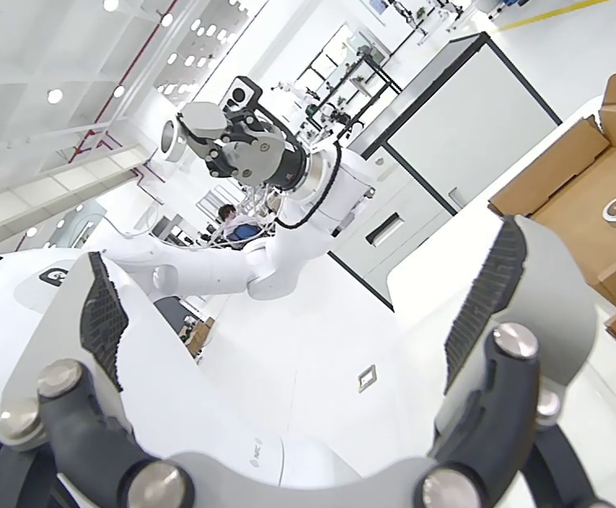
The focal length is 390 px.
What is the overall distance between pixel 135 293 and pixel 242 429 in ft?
0.703

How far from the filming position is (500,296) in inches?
3.39

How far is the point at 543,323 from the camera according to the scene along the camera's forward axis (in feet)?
0.258

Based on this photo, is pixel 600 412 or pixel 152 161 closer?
pixel 600 412

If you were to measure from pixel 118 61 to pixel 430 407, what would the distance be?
6.124 m

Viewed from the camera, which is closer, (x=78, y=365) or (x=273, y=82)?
(x=78, y=365)

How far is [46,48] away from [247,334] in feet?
12.536

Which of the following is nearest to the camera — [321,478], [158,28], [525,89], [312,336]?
[321,478]

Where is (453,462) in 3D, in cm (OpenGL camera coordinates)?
(2.3, -3.4, -6.4)

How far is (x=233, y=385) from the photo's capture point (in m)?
3.585

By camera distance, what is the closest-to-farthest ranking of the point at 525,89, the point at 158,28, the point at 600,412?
the point at 600,412 → the point at 525,89 → the point at 158,28

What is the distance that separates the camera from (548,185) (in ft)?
2.142

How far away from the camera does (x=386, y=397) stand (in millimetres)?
1805

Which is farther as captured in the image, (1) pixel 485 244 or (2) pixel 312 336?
(2) pixel 312 336

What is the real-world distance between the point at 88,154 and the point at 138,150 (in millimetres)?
743

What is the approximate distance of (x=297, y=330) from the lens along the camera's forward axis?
3.394 metres

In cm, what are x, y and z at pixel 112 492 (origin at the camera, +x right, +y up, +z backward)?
(-3.0, -3.7, -6.0)

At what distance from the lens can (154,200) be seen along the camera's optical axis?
565.8 centimetres

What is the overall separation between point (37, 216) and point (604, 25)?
626.5 cm

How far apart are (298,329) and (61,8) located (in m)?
4.119

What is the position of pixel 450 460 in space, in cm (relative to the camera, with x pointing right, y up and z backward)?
(2.3, -3.4, -6.5)

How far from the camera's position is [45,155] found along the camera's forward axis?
521.0 centimetres

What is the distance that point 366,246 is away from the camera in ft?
3.814
